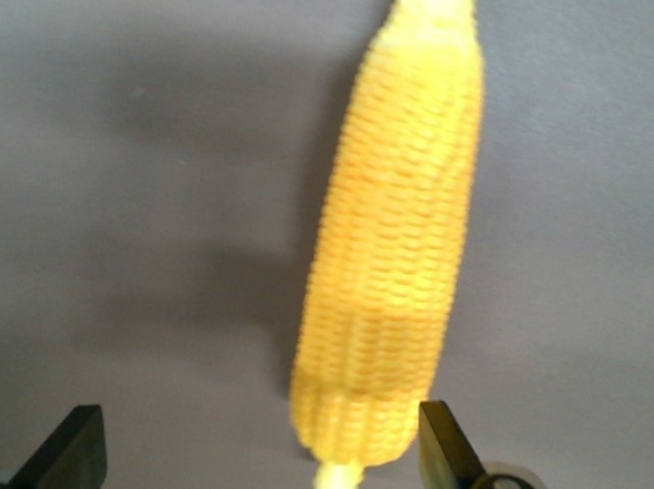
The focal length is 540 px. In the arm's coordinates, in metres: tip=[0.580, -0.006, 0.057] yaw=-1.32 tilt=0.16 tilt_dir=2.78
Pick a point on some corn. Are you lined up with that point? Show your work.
Corn: at (398, 256)
Spot straight below the gripper: (284, 325)
Gap right in the picture ≈ 0.040 m
Gap up in the picture ≈ 0.044 m
Picture right, in the arm's axes = (cos(yaw), sin(yaw)) = (cos(-1.32), sin(-1.32)) = (0.248, -0.969)
Picture up, in the arm's axes = (-sin(yaw), cos(yaw)) = (0.969, 0.248)
Move = gap right × picture right + gap up × picture up = 0.040 × (0.248, -0.969) + 0.044 × (0.969, 0.248) = (0.053, -0.028) m
New position = tip + move = (0.580, -0.006) + (0.053, -0.028) = (0.633, -0.034) m
Distance to move = √(0.053² + (-0.028)²) = 0.060 m
Lined up (within 0.02 m)? 0.060 ≥ 0.02, so no
